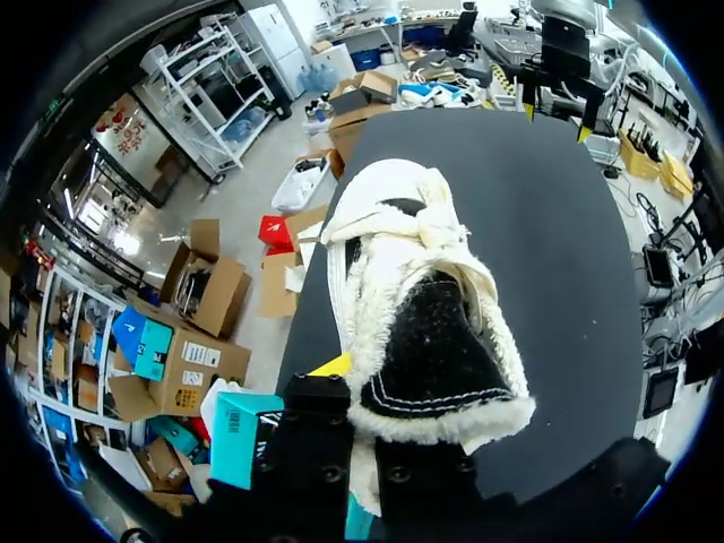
depth reading for pixel column 508, row 104 - 121.5 cm
measured depth of pixel column 558, row 235 - 33.1 cm
direct distance pixel column 476, row 232–pixel column 500, row 135 - 33.0 cm
nearer the camera, pixel column 500, row 135 or pixel column 390, row 60 - Pixel column 500, row 135
viewer distance to pixel column 164, row 319 - 84.8 cm
